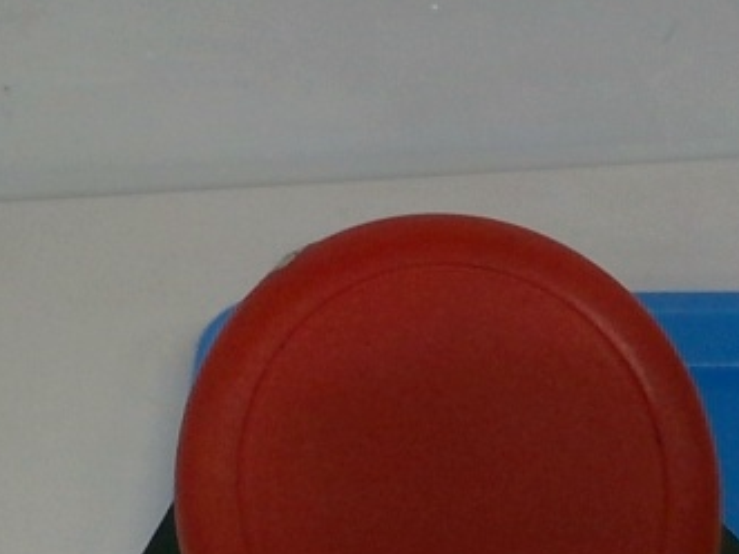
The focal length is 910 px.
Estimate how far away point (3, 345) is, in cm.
47.0
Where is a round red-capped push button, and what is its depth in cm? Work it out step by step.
Location: (449, 479)
Endpoints: (179, 461), (715, 461)
Span in the image = 715 - 179 = 536 px
Physical span ≈ 3.8 cm
Distance from the camera = focal length · physical span / span in the image = 910 · 3.8 / 536 = 6.5 cm
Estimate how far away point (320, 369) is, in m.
0.066
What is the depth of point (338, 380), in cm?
6.5
